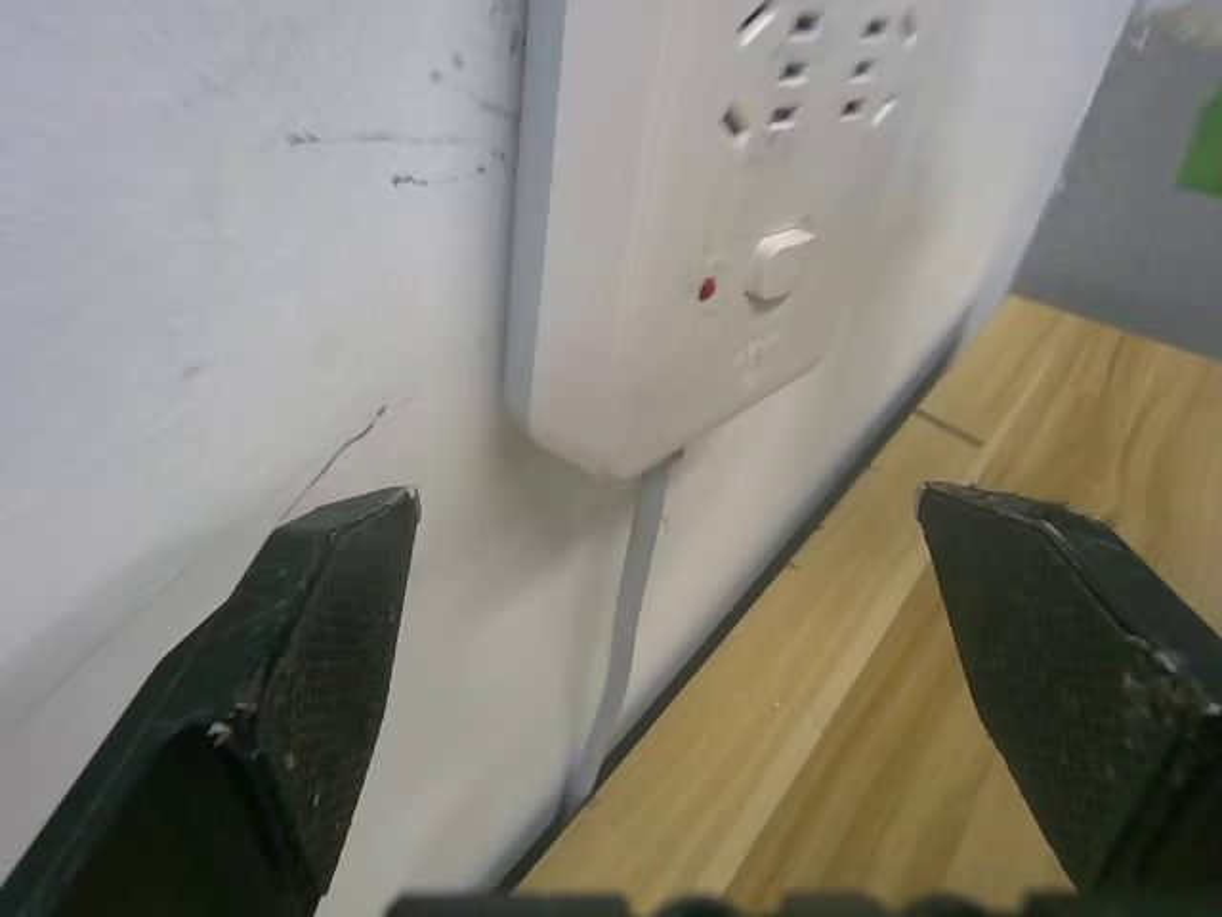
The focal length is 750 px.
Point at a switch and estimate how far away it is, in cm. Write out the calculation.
Pixel: (778, 256)
Edges: (761, 299), (792, 228)
Size in the image = √((792 − 761)² + (299 − 228)²) = 77 px
Real size ≈ 1.6 cm
Depth = focal length × real size ÷ size in the image = 750 × 1.6 ÷ 77 = 15.6 cm
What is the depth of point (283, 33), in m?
0.086
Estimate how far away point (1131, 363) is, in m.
0.509
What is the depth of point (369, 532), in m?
0.086
